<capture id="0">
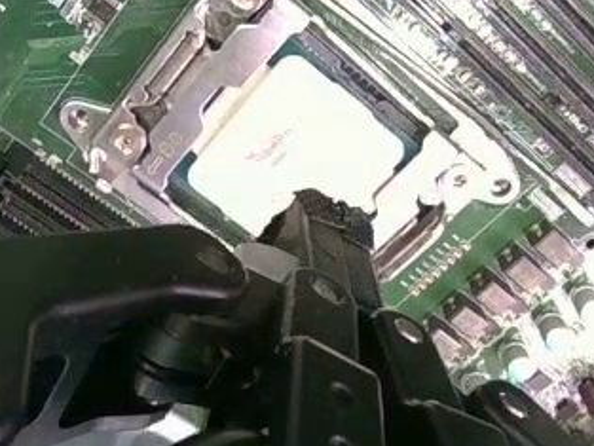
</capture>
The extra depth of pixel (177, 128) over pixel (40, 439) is 0.092m.
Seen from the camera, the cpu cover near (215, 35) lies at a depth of 0.176m.
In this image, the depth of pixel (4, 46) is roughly 0.181m.
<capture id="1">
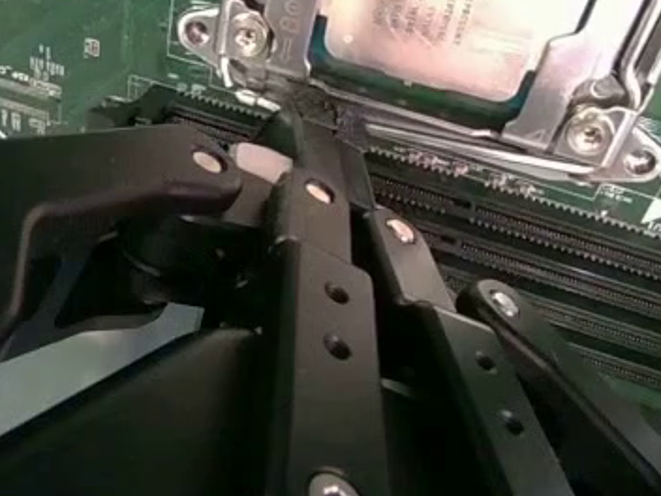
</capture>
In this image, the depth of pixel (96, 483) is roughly 0.063m.
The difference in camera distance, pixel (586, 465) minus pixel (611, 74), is -0.036m.
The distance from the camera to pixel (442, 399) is 0.091m.
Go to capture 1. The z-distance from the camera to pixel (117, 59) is 0.164m.
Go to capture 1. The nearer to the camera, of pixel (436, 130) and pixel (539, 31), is pixel (539, 31).
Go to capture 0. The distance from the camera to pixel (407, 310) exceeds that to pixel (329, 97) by 0.037m.
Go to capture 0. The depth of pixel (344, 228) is 0.149m.
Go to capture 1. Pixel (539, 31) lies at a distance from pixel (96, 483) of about 0.109m.
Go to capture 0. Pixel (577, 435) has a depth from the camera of 0.238m.
